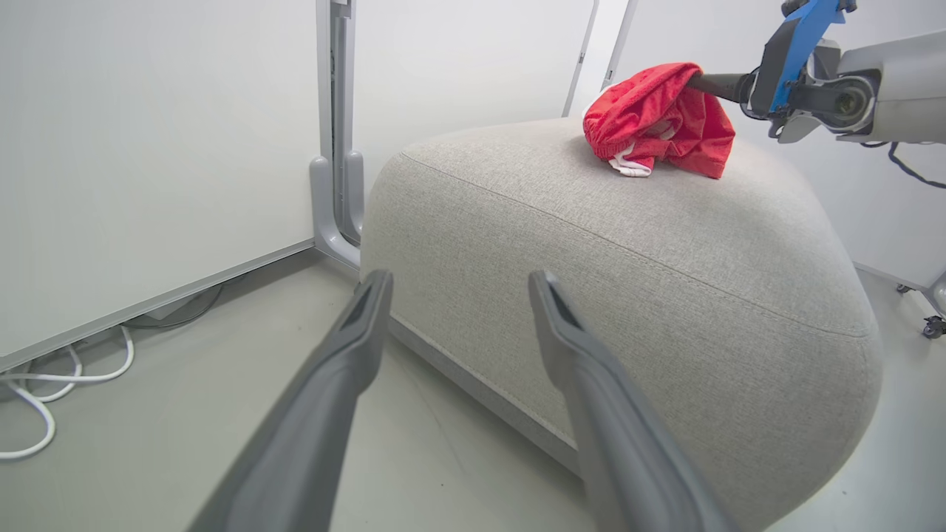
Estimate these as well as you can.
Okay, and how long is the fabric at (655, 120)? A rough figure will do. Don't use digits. One hundred sixty-four millimetres
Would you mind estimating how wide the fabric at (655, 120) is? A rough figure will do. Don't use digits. Ninety-eight millimetres
